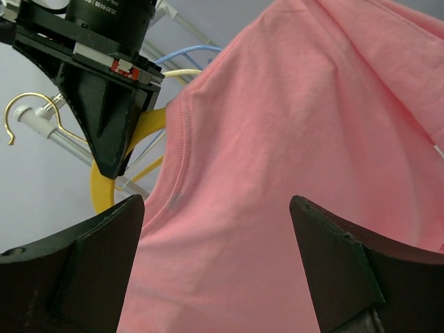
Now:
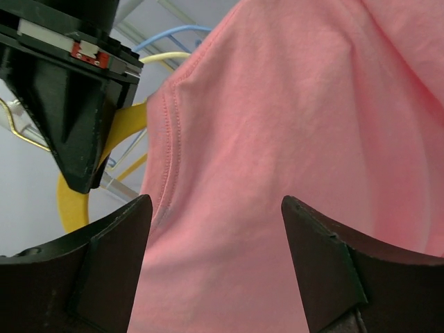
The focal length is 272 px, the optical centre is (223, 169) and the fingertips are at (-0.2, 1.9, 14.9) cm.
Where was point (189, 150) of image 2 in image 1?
[198, 147]
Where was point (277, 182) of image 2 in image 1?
[270, 176]
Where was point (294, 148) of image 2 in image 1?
[284, 149]
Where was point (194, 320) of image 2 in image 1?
[197, 290]
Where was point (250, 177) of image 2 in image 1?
[247, 171]
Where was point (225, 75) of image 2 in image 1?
[230, 88]
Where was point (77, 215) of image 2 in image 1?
[105, 197]
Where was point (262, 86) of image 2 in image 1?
[259, 97]
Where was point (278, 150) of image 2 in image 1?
[271, 149]
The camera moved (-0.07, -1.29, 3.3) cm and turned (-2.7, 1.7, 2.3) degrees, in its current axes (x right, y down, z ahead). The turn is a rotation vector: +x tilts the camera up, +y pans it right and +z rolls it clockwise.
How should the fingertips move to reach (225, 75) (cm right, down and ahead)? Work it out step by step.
In image 1: (230, 88)
Lens distortion: small
Corrected for the turn = (230, 88) rotated by (2.7, -1.7, -2.3) degrees = (218, 74)
Shift in x = 218 - 225 = -7 px, too small to triangulate
Depth by eye: about 17.7 cm
Right of the camera = (x - centre x) * depth / focal length = (225 - 223) * 17.7 / 272 = 0.1 cm
Down from the camera = (y - centre y) * depth / focal length = (75 - 169) * 17.7 / 272 = -6.1 cm
Offset = (right, down, depth) - fingertips = (0.1, -6.1, 17.7) - (-0.2, 1.9, 14.9) = (0.3, -8.0, 2.8) cm
Between the fingers? no
